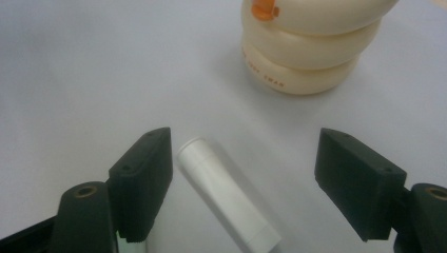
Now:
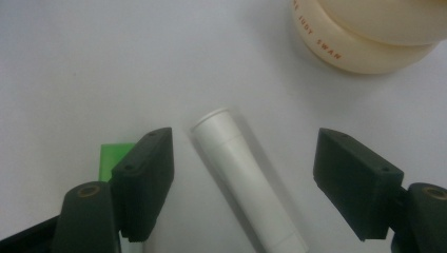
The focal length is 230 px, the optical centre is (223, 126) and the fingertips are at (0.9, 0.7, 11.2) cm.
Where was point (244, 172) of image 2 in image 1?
[219, 182]
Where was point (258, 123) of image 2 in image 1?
[231, 146]
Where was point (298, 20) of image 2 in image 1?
[248, 64]
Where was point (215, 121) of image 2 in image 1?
[192, 147]
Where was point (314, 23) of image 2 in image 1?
[259, 65]
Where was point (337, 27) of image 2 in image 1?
[275, 65]
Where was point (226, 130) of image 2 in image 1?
[201, 152]
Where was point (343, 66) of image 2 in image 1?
[289, 91]
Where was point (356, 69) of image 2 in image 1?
[300, 91]
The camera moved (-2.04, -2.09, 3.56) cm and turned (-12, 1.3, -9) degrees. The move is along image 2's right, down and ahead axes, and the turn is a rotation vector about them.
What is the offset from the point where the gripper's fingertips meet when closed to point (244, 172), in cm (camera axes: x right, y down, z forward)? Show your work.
In image 1: (219, 182)
Lens distortion: small
With the camera's turn undone = (219, 182) rotated by (12, -1.3, 9) degrees = (209, 131)
Shift in y = 131 − 172 = -41 px
Pixels from centre = 131 − 126 = 5 px
Depth = (focal length × move down − pixels from centre × move ahead) ÷ shift = (230 × (-2.09) − 5 × 3.56) ÷ (-41) = (-480.7 − 17.8) ÷ (-41) = -498.5 ÷ (-41) = 12.2 cm
Right of the camera = (x − centre x) × depth ÷ focal length = (244 − 223) × 12.2 ÷ 230 = 1.1 cm
Down from the camera = (y − centre y) × depth ÷ focal length = (172 − 126) × 12.2 ÷ 230 = 2.4 cm
From the fingertips = (right, down, depth) − fingertips = (1.1, 2.4, 12.2) − (0.9, 0.7, 11.2) = (0.2, 1.7, 1.0) cm
Would the fingertips close on that exact spot? no
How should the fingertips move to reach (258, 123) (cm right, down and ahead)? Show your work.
In image 1: (231, 146)
Lens distortion: small
With the camera's turn undone = (231, 146) rotated by (12, -1.3, 9) degrees = (226, 98)
Shift in x = 226 − 258 = -32 px
Pixels from centre = 226 − 223 = 3 px
Depth = (focal length × move right − pixels from centre × move ahead) ÷ shift = (230 × (-2.04) − 3 × 3.56) ÷ (-32) = (-469.2 − 10.68) ÷ (-32) = -479.88 ÷ (-32) = 15.0 cm
Right of the camera = (x − centre x) × depth ÷ focal length = (258 − 223) × 15.0 ÷ 230 = 2.3 cm
Down from the camera = (y − centre y) × depth ÷ focal length = (123 − 126) × 15.0 ÷ 230 = -0.2 cm
From the fingertips = (right, down, depth) − fingertips = (2.3, -0.2, 15.0) − (0.9, 0.7, 11.2) = (1.4, -0.9, 3.8) cm
Would the fingertips close on that exact spot? no
